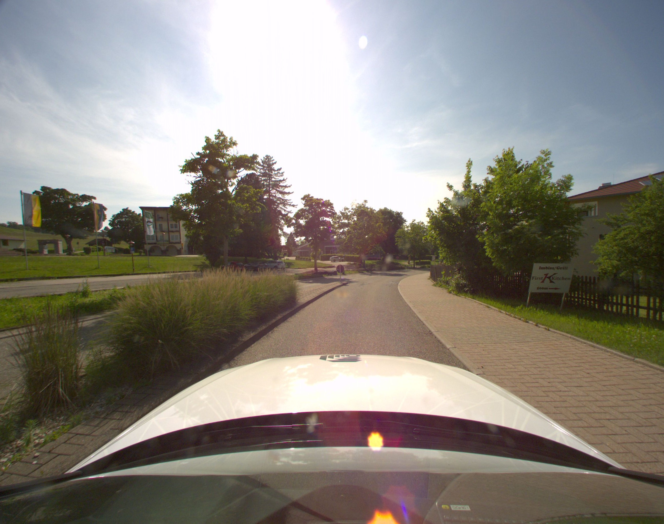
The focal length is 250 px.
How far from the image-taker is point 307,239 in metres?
30.1

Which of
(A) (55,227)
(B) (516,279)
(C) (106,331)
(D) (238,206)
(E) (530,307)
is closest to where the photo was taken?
(C) (106,331)

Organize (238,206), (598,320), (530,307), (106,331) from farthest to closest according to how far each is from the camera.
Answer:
(238,206) > (530,307) > (598,320) > (106,331)

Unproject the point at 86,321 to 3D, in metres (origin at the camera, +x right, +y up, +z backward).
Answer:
(-2.82, -0.68, -2.81)

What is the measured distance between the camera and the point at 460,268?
1135cm

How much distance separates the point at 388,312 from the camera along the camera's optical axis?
754 centimetres

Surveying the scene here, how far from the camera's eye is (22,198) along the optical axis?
72.5 ft

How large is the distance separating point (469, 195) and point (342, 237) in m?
47.5

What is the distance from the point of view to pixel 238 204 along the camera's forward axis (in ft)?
49.2

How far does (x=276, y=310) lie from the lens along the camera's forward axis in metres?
6.92

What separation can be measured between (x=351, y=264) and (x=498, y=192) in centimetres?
5258

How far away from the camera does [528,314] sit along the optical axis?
5946 millimetres

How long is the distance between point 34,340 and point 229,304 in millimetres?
2223

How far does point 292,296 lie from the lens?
824 cm

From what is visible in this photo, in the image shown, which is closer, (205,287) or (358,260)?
(205,287)

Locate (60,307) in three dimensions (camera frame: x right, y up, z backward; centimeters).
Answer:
(-301, -51, -270)

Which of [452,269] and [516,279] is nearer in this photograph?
[516,279]

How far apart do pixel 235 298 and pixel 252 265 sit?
34914 mm

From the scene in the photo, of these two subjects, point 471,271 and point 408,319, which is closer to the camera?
point 408,319

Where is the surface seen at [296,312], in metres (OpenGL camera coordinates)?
(-1.21, -1.53, -7.47)

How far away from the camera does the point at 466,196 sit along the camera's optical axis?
34.0ft

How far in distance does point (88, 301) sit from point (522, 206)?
14.3 metres

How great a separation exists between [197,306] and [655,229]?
78.8 feet
